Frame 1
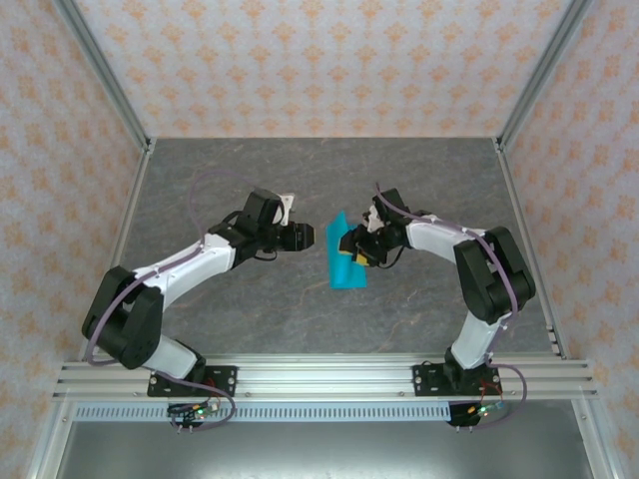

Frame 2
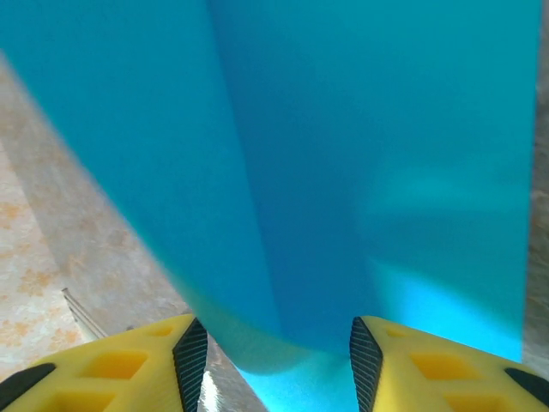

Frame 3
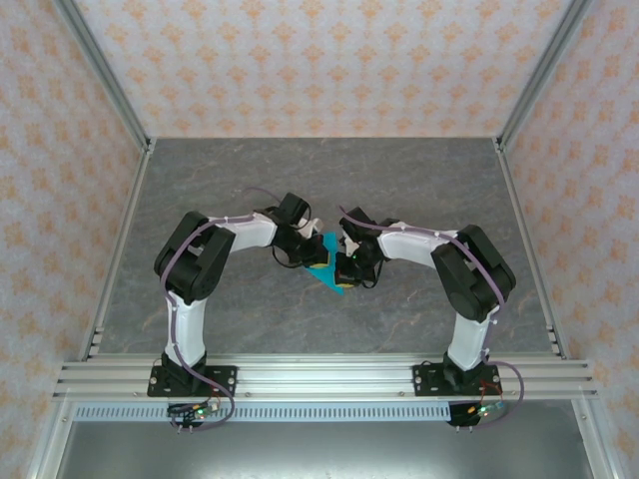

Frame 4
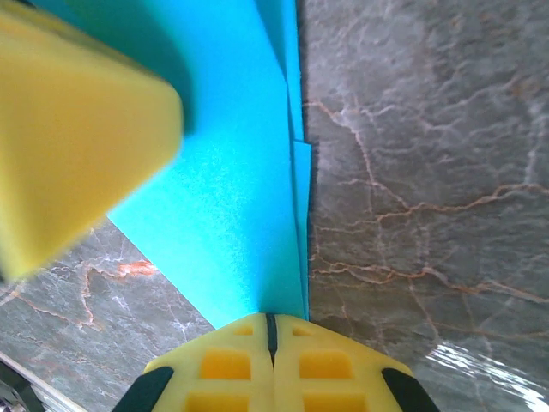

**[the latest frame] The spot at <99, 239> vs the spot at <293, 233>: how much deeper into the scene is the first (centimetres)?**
4

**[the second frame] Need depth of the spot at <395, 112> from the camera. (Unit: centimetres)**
9

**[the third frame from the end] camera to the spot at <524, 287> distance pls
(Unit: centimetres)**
8

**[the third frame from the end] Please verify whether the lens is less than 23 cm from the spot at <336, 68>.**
Yes

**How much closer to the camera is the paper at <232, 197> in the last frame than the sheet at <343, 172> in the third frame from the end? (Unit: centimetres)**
3

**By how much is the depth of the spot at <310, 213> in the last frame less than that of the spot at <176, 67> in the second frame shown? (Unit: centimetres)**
6

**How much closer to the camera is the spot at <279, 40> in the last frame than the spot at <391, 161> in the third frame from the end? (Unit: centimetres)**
4

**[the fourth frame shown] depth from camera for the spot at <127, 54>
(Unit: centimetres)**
7

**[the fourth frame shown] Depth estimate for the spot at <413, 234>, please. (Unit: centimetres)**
6

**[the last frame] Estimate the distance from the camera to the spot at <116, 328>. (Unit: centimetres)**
15

